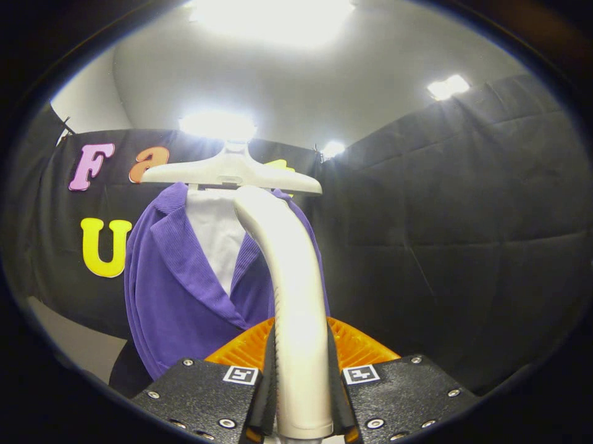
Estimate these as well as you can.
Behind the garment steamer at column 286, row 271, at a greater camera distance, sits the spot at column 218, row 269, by 18.9cm.
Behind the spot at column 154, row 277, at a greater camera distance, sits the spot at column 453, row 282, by 14.9cm.
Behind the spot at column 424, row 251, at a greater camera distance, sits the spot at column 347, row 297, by 28.8cm.
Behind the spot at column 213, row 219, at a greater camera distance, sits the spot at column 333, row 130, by 224.2cm.
